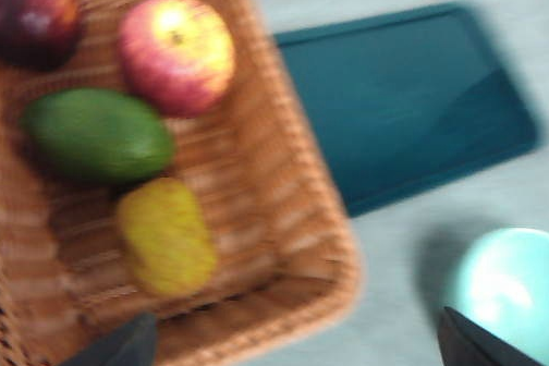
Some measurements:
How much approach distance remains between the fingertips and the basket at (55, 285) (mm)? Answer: approximately 151mm
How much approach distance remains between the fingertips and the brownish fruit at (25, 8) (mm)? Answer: approximately 205mm
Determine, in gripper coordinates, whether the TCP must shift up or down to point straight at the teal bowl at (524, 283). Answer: down
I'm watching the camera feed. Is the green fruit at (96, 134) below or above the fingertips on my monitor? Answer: above
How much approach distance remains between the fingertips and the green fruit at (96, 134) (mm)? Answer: approximately 173mm
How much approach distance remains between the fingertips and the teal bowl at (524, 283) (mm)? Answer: approximately 252mm
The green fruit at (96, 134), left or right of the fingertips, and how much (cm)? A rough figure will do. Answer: left by 12cm
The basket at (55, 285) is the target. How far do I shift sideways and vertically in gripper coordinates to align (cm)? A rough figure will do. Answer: left by 14cm, then down by 7cm
